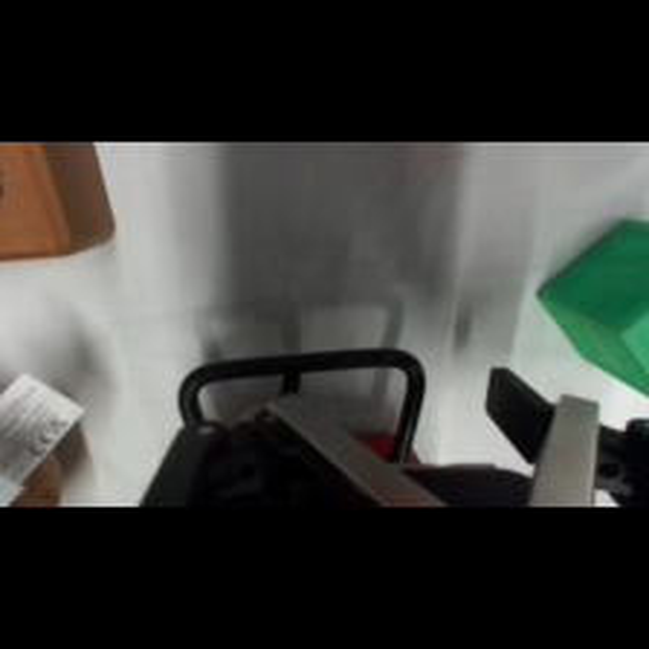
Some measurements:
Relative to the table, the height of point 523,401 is 0.072 meters.
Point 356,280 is 0.000 meters above the table.
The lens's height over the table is 0.171 meters.
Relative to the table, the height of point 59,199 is 0.035 meters.
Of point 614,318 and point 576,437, point 614,318 is lower.
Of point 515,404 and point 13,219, point 13,219 is lower.
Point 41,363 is 0.000 meters above the table.
